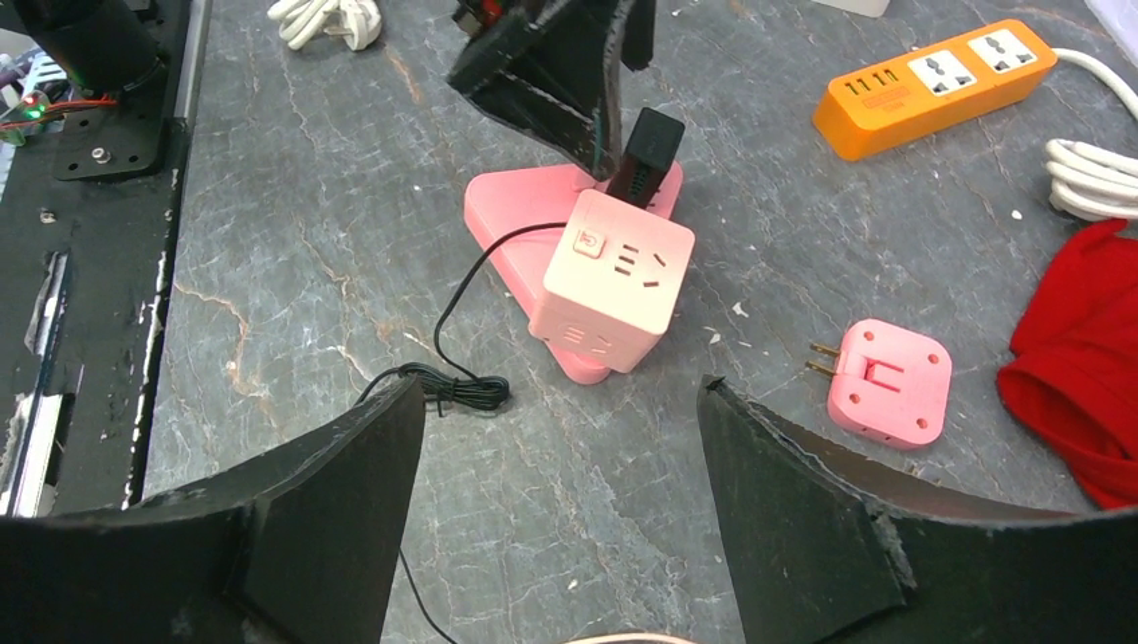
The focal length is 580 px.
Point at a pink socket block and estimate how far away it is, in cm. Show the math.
Location: (617, 267)
Endpoints: (585, 353), (642, 211)
Size in pixels = sqrt((642 - 585)**2 + (353 - 211)**2) = 153 px
Physical size ~ 7.3 cm
Distance from the camera = focal length * physical size / size in pixels = 580 * 7.3 / 153 = 27.7 cm
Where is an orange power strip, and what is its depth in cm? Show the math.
Location: (958, 79)
Endpoints: (818, 128), (1050, 47)
Size in pixels = sqrt((1050 - 818)**2 + (128 - 47)**2) = 246 px
Physical size ~ 16.4 cm
Distance from the camera = focal length * physical size / size in pixels = 580 * 16.4 / 246 = 38.7 cm
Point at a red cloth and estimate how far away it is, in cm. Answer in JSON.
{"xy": [1068, 383], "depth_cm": 30.0}
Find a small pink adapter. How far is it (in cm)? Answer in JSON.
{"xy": [890, 372], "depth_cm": 31.7}
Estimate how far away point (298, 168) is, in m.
0.405
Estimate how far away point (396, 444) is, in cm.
12.4
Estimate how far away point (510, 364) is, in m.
0.341
